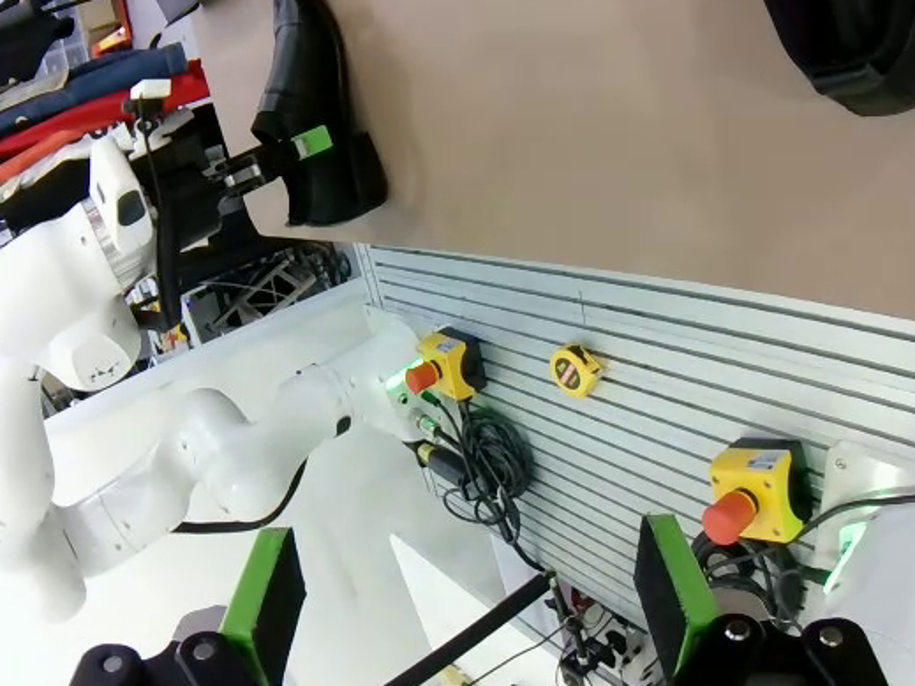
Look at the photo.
To move the view from the black shoe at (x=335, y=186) over to the yellow tape measure, should the frame pan left or right?
Answer: right
Once the picture is given a quarter turn to the right, is the black shoe positioned higher or lower than the yellow tape measure?
Answer: higher
Which of the yellow tape measure or the black shoe leaves more empty space between itself and the bottom of the image?
Answer: the black shoe
